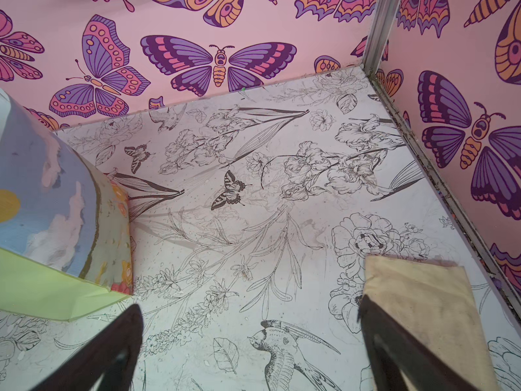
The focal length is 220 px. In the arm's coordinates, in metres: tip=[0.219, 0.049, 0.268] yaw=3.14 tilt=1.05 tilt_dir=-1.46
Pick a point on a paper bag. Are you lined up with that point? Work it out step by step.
Paper bag: pixel (11, 270)
Going straight down, the gripper lands at: (286, 337)
Offset right in the picture: about -0.271 m
Offset up in the picture: about 0.051 m
Picture right, in the arm's axes = (cos(yaw), sin(yaw)) = (cos(3.14), sin(3.14)) = (-1.000, 0.002)
Picture up, in the arm's axes = (-sin(yaw), cos(yaw)) = (-0.002, -1.000)
Move = offset right * picture right + offset up * picture up = -0.271 * (-1.000, 0.002) + 0.051 * (-0.002, -1.000) = (0.271, -0.052) m
Target = tip + move = (0.219, 0.049) + (0.271, -0.052) = (0.490, -0.003) m
Length of the move = sqrt(0.271^2 + (-0.052)^2) = 0.276 m
Lined up (within 0.02 m)? 0.276 >= 0.02, so no
